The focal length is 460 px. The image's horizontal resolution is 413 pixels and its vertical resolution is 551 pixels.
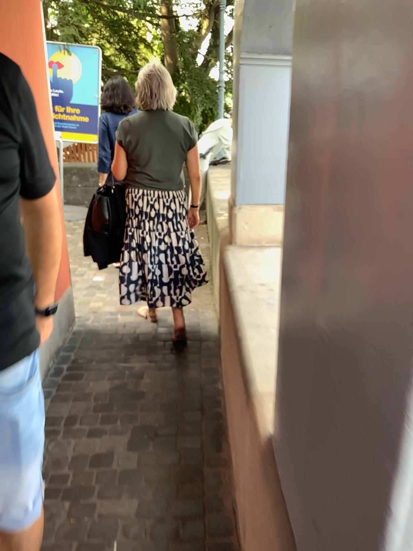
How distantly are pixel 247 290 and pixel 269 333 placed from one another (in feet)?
1.30

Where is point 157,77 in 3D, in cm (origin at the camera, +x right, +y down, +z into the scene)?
(-27, -106, 254)

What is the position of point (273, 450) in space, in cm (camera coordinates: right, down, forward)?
(15, 39, 100)

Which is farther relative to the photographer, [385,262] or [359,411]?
[359,411]

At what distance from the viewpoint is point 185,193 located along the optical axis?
2.84 meters

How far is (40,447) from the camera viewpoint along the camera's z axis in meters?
1.10

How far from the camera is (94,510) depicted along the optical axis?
1.72 meters

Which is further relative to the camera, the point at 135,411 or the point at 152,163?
the point at 152,163

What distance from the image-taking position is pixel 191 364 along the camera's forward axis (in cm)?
270

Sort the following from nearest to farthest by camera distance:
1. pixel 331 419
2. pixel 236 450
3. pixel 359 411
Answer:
1. pixel 359 411
2. pixel 331 419
3. pixel 236 450

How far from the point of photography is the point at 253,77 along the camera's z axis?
2.29m

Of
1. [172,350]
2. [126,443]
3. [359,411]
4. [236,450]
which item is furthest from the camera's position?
[172,350]

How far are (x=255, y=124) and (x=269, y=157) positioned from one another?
18 cm

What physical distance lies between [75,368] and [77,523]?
42.3 inches

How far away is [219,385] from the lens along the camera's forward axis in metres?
2.46

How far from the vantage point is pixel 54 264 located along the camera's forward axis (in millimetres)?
1180

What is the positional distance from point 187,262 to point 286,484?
2.03m

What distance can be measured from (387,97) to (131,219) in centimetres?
246

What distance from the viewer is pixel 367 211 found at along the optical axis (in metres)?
0.45

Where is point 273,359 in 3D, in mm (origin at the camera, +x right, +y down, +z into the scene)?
(187, 248, 1272)

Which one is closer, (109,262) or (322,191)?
(322,191)

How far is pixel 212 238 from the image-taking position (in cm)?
355

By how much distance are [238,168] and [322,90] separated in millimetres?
1889
